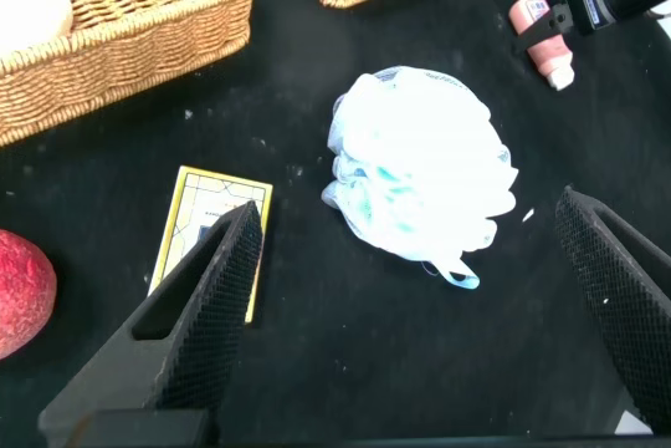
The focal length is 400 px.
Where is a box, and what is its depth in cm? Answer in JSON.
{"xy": [215, 198], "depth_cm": 27.2}
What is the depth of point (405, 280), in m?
0.329
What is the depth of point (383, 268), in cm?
32.5
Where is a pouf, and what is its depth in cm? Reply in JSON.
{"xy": [420, 148], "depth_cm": 26.0}
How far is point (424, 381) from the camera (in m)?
0.309
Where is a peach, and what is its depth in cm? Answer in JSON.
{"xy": [11, 293], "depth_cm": 18.3}
